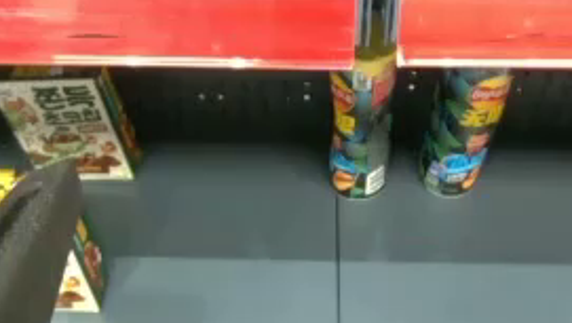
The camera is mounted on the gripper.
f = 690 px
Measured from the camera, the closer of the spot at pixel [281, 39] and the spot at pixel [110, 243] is the spot at pixel [281, 39].
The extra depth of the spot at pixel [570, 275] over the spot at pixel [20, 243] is 0.520 m.
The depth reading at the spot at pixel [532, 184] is 0.687 m.
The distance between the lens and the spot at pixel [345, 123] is 0.619 m.
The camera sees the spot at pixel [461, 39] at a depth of 0.325 m.
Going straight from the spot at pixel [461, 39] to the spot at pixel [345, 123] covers 0.297 m.
